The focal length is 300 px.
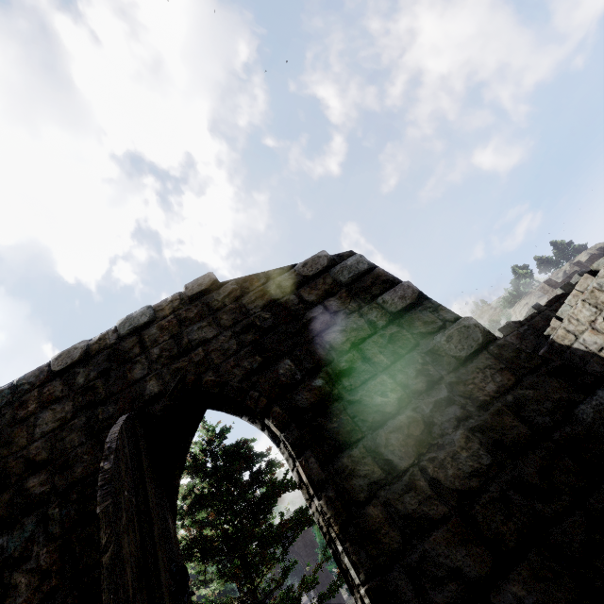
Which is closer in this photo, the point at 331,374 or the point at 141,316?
the point at 331,374

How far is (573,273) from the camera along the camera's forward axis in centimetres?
3534

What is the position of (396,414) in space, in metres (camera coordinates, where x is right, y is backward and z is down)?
(1.05, -3.34, 1.25)

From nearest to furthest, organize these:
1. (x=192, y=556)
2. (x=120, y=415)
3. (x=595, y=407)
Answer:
(x=595, y=407), (x=120, y=415), (x=192, y=556)

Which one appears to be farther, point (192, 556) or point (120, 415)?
point (192, 556)

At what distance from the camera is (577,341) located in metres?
8.25

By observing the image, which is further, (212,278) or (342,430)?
(212,278)

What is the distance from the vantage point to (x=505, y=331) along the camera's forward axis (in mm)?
10219

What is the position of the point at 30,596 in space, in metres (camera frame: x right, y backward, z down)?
(-2.70, -3.00, 2.93)

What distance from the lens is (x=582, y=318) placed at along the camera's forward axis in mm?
7773

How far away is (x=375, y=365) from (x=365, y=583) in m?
2.03

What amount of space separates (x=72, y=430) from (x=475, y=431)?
16.4ft

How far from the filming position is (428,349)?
12.2 ft

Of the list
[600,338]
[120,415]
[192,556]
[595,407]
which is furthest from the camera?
[192,556]

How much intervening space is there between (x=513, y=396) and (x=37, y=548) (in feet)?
17.6

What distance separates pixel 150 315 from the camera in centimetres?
514

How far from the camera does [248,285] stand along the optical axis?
16.9 feet

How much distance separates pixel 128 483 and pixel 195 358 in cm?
185

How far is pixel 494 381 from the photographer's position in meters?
3.34

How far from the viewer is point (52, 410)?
439cm

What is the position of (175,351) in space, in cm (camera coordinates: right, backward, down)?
(-192, -458, 75)

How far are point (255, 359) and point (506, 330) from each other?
31.8 feet

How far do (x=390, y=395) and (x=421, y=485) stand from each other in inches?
35.6
